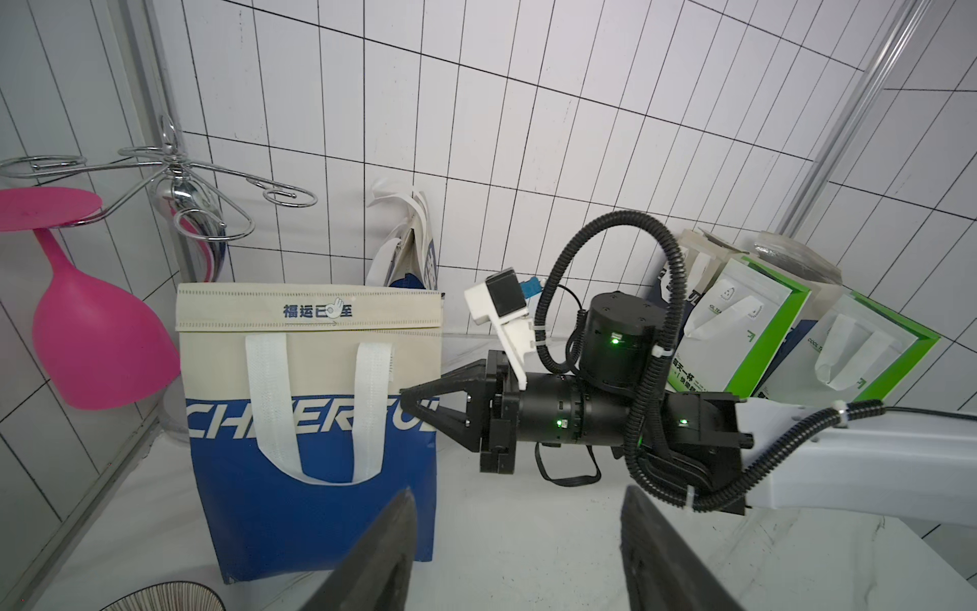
(1) Estimate from the photo: is the white handle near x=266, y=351 more than 15 in from the gripper's fingertips in a straight line? (Y/N)
Solution: N.
(2) If we want the gripper farther from the takeout bag near x=300, y=359, do we nudge it right or left?
Solution: Right.
